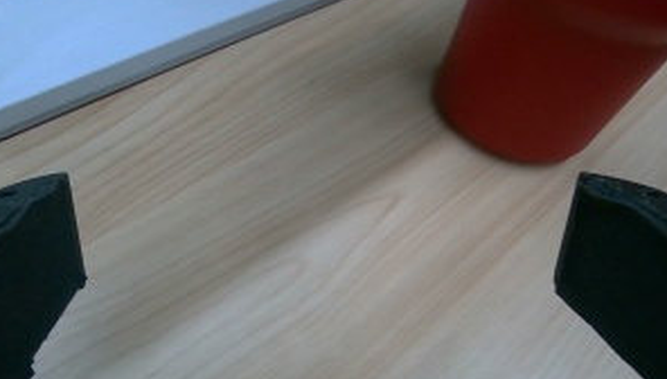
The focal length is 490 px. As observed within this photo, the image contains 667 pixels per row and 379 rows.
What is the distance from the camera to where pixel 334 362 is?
0.142 metres

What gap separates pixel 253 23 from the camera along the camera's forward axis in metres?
0.234

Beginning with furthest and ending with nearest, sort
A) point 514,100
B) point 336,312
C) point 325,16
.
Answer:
point 325,16
point 514,100
point 336,312

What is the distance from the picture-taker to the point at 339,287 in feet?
0.518

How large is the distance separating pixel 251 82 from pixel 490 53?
97 mm

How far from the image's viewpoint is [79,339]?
0.427 ft

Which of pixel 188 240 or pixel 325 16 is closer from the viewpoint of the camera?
pixel 188 240

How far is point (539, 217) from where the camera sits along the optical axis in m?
0.195

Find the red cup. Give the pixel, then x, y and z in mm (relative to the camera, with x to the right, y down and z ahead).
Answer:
(587, 34), at (80, -49, 164)

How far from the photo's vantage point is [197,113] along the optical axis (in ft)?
0.639

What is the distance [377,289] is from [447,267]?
0.091 feet

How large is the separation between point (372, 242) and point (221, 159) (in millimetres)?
64

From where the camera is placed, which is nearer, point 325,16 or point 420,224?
point 420,224

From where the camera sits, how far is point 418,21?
0.884 feet

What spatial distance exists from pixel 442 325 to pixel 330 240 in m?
0.045

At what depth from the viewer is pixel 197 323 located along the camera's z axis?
5.53 inches

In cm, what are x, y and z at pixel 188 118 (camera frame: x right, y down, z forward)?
(-5.8, -2.8, 19.2)

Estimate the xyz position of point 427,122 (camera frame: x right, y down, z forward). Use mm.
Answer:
(40, -29, 217)
